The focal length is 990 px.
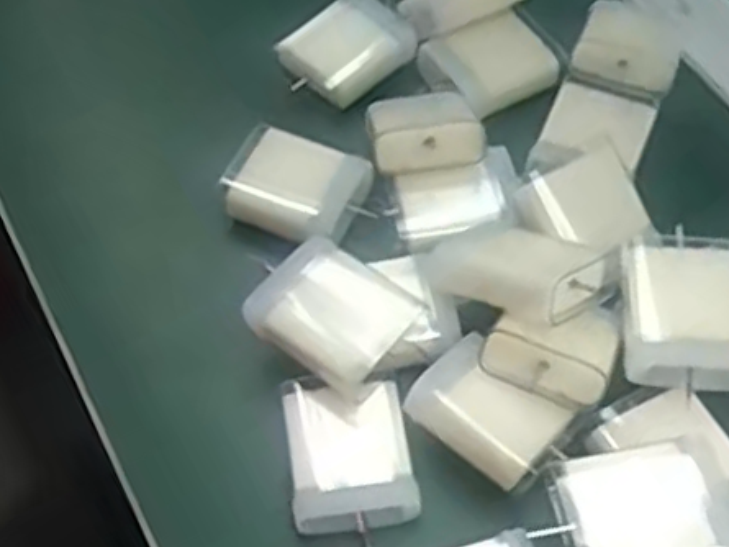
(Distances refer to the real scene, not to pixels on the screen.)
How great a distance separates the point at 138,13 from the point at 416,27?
0.588 ft

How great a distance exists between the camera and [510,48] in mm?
428

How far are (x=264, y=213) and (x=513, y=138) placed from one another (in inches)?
4.18

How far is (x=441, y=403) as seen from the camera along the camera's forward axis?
331 millimetres

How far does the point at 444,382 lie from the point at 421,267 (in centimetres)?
5.2

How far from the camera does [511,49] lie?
1.406 ft

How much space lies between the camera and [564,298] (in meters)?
0.339

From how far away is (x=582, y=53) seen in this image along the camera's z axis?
16.32 inches

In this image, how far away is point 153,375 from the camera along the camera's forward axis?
388 millimetres

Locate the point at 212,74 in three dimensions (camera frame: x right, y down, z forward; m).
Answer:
(-0.089, -0.116, 0.581)

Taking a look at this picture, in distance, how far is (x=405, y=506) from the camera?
32.3 cm

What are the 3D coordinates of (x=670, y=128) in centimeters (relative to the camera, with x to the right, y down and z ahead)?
(12.7, -6.0, 41.8)

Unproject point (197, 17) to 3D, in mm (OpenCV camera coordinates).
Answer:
(-94, -143, 557)

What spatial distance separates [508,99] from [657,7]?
0.307 feet

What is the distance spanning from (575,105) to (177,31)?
249mm

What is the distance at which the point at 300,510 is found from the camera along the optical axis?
1.050ft

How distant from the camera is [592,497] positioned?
31.1cm

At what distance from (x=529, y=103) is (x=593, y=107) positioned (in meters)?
0.027
